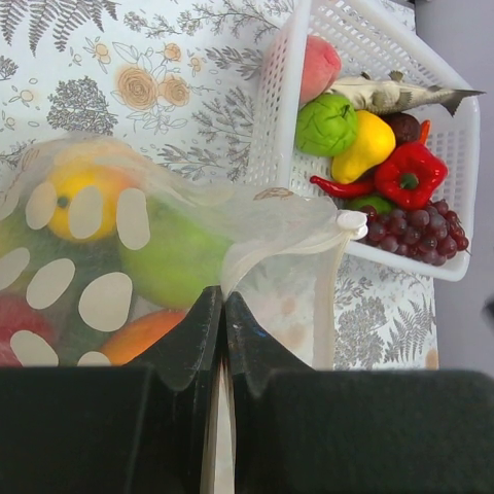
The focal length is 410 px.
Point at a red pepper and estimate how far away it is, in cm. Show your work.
Pixel: (410, 177)
Edge pixels: (392, 200), (428, 149)
Size in pixels = √((428 − 392)² + (200 − 149)²) = 62 px
Physical size ≈ 7.2 cm
Distance = focal length × physical size ÷ size in pixels = 410 × 7.2 ÷ 62 = 47.6 cm
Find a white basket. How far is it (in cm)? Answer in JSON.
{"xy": [368, 38], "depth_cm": 44.9}
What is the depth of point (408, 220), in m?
0.463
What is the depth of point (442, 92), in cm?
51.7
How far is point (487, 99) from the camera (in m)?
0.625
